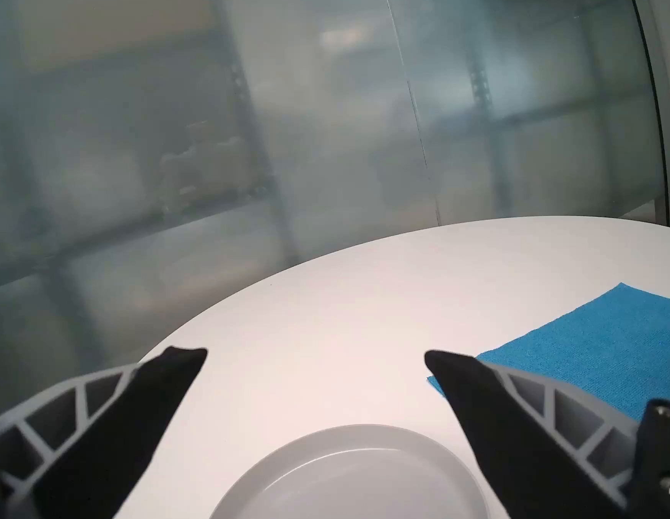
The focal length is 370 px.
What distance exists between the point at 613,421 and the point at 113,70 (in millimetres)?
1065

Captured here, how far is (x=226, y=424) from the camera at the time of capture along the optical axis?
1.212ft

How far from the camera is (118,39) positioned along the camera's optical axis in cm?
79.7

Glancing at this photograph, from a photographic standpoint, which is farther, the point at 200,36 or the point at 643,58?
the point at 643,58

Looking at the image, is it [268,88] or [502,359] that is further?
[268,88]

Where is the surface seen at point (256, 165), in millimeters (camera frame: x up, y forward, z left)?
(247, 959, 204)

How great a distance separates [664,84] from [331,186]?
5.544 ft

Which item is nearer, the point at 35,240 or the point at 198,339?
the point at 198,339

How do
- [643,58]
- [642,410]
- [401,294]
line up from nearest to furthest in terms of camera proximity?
[642,410], [401,294], [643,58]

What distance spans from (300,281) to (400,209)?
0.469 metres

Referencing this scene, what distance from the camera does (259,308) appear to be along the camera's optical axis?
0.691m

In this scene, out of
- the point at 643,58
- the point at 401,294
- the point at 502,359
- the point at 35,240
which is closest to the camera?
the point at 502,359

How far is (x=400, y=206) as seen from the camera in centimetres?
111.2

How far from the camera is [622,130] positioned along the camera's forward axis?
1405mm

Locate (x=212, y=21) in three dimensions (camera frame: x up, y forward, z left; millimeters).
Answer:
(599, 862, 302)

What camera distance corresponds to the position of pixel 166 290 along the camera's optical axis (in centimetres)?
93.8

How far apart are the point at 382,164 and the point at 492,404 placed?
3.421ft

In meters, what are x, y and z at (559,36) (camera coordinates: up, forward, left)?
(0.799, 1.215, -0.815)

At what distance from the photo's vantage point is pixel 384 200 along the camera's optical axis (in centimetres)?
109.4

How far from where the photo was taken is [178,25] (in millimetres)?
839

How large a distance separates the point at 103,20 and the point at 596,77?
166.6 cm

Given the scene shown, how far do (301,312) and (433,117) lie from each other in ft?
2.582

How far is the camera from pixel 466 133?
1.145 m
